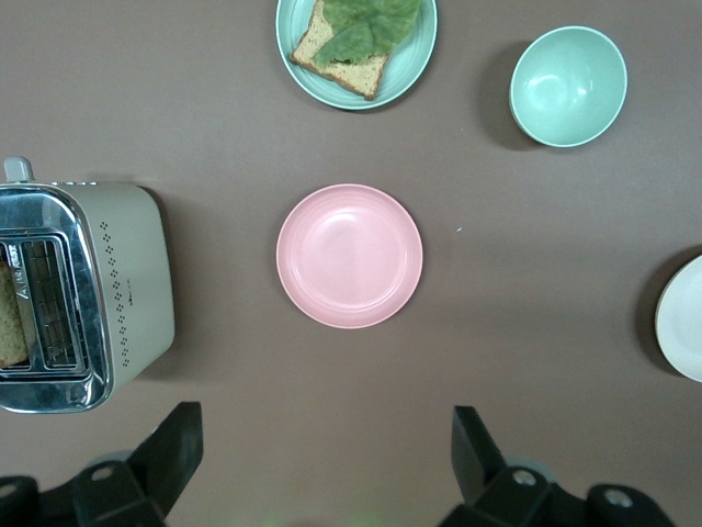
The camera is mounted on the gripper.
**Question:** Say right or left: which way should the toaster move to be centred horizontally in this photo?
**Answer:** right

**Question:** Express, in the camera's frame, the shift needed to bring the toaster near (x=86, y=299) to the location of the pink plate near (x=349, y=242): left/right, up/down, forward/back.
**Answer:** right: 274 millimeters, up: 69 millimeters, forward: 155 millimeters

